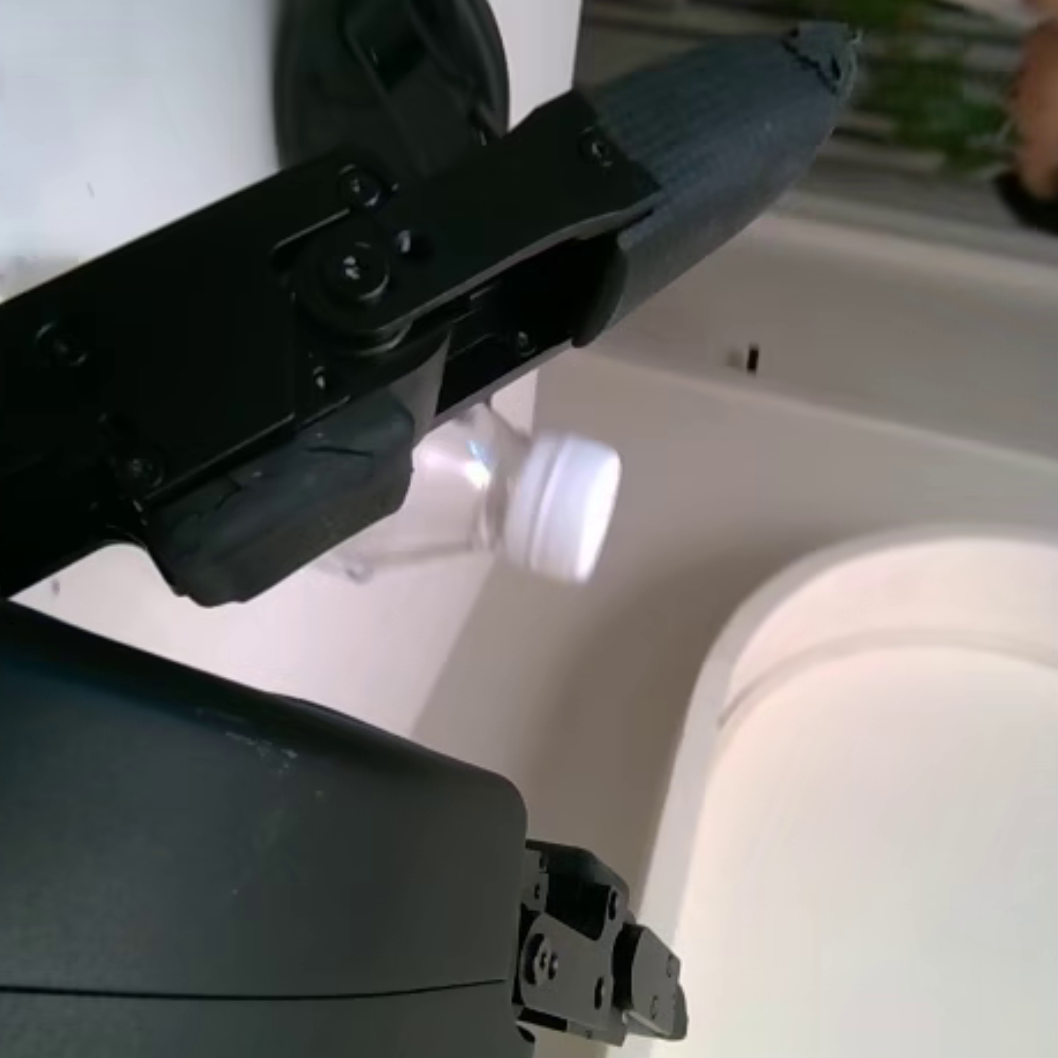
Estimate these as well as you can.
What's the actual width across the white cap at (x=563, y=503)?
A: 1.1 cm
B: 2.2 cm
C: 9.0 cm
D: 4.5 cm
B
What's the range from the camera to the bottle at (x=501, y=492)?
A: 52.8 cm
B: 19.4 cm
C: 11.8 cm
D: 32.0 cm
B
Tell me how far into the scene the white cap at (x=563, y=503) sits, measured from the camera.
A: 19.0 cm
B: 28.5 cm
A
